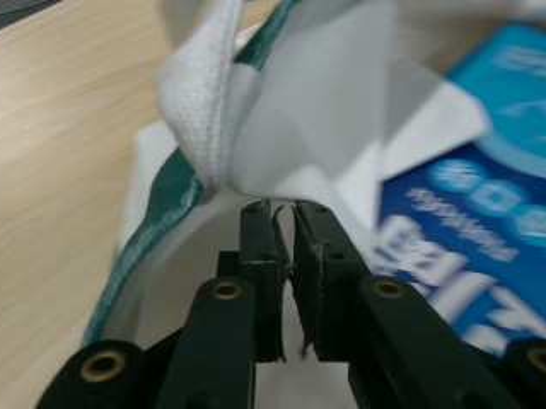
- How much extra depth does the spot at pixel (x=0, y=253) have over the spot at pixel (x=415, y=150)? (Unit: cm) Round it. Digits only.
= 5
- How much extra depth does the spot at pixel (x=77, y=195) have over the spot at pixel (x=168, y=350)? (Unit: cm) Round it. Digits only.
= 16
- How much extra depth does the spot at pixel (x=21, y=196) have over the spot at pixel (x=538, y=333)? (Unit: cm) Round it. Digits only.
= 10
- Please compute the straight-line distance between the spot at pixel (x=40, y=111) and the spot at pixel (x=0, y=253). (Unit: cm) Round it. Digits only.
= 10
- Would you say the spot at pixel (x=40, y=111) lies more than 10 centimeters from where the camera is?
= Yes.
